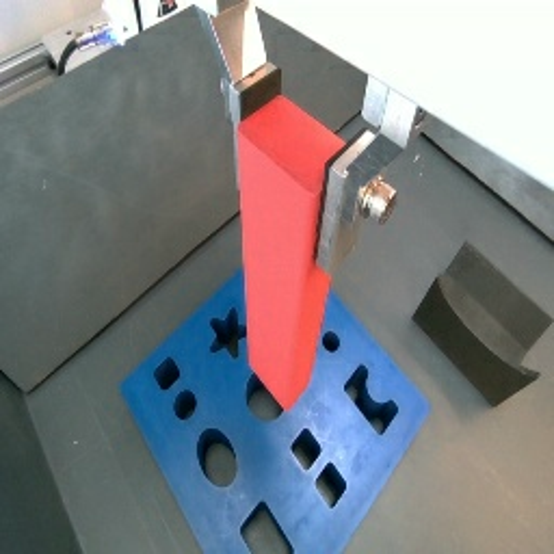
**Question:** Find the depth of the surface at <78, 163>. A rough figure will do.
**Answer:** 389mm

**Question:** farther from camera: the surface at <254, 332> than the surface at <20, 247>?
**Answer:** no

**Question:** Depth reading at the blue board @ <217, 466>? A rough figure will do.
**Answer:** 363mm

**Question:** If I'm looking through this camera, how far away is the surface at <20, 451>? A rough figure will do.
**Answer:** 341mm

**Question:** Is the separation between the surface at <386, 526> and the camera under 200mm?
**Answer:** no

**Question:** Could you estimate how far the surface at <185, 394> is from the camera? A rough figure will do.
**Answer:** 355mm

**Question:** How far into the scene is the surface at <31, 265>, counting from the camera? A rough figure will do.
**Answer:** 376mm

